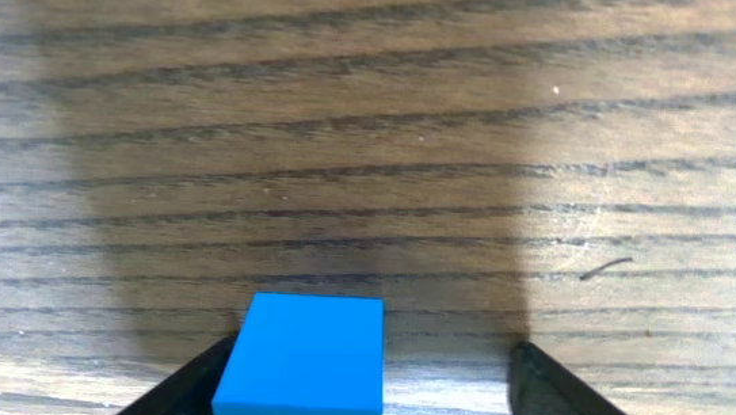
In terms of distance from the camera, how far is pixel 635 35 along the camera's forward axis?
2.67 inches

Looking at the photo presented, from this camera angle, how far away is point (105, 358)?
0.10m

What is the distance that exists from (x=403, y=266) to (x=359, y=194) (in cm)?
1.7

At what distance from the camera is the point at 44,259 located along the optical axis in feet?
0.29

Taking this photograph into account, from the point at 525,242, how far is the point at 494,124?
0.02 m

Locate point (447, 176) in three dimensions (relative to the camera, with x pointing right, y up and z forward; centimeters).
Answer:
(1.4, 0.5, 7.9)

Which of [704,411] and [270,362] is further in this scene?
[704,411]

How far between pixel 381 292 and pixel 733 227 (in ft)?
0.22

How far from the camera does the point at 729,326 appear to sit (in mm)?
92

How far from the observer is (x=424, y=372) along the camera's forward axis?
0.10m

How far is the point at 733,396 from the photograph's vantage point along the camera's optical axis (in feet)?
0.33

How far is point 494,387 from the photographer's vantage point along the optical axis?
3.95 inches

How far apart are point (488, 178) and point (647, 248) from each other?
3.5 centimetres

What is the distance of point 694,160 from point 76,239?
115mm

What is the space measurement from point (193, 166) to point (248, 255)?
20 millimetres

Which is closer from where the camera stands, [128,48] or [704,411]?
[128,48]

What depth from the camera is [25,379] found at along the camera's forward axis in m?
0.10

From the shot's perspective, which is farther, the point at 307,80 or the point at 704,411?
the point at 704,411

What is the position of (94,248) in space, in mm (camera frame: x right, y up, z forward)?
(-54, -8, 88)

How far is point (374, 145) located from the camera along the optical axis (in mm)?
77

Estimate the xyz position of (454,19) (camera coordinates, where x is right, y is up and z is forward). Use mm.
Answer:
(13, 28, 68)
